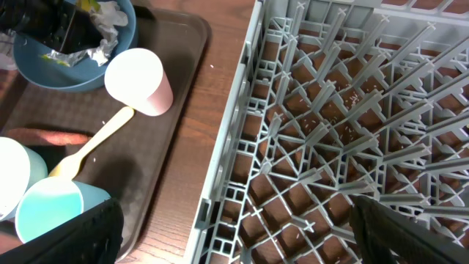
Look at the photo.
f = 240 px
How far into the scene is the rack at (344, 110), counting from the camera? I need it in millimetres. Leave out the unit. 343
Does aligning the hand with the rack at (344, 110) involve moving right? Yes.
